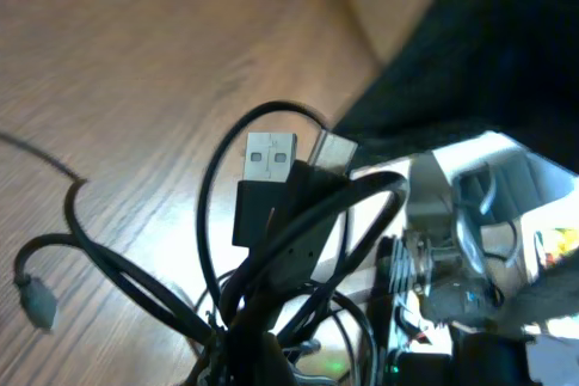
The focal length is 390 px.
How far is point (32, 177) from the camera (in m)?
0.217
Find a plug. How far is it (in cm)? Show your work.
Pixel: (38, 300)
Edge pixels: (26, 281), (52, 327)
Apparent size = sqrt((52 - 26)^2 + (327 - 281)^2) = 53 px
Actual size ≈ 2.8 cm
Distance = focal length * actual size / apparent size = 390 * 2.8 / 53 = 20.6 cm
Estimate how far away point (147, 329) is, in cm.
25.2
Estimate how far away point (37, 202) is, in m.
0.217
